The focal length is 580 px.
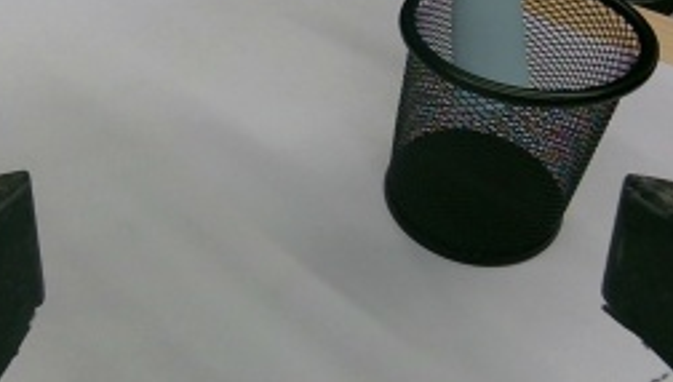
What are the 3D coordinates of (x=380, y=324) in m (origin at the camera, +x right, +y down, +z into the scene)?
(0.017, 0.054, 0.244)

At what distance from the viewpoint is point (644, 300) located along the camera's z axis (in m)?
0.086

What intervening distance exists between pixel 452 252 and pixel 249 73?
16.6 cm

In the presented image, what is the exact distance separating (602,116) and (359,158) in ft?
0.406

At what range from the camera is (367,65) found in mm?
360

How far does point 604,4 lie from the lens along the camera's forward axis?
23.2cm

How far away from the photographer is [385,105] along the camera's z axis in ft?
1.100

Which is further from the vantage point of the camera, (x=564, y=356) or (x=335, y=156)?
(x=335, y=156)

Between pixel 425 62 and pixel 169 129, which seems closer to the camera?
pixel 425 62

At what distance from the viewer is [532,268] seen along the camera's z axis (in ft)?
0.878

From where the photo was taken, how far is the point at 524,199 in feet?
0.784

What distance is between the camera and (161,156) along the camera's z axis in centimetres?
29.9

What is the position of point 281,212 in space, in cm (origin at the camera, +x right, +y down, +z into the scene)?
(-2.7, 1.0, 28.0)

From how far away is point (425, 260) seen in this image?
0.267m

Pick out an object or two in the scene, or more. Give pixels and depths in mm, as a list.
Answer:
- cup (519, 121): 203 mm

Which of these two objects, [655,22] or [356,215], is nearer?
[356,215]

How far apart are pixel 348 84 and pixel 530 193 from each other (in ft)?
0.477

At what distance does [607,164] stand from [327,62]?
0.164 m
